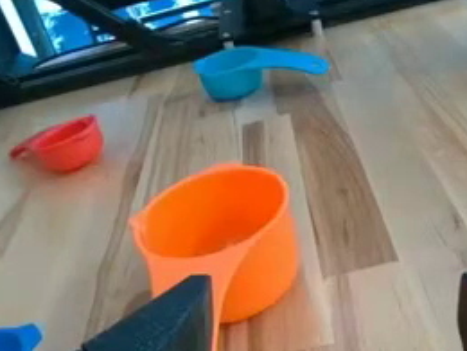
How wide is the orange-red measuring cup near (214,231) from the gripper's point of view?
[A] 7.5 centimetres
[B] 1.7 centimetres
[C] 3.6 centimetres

A

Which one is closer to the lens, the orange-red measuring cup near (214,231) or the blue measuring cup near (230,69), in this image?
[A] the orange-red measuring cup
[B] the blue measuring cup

A

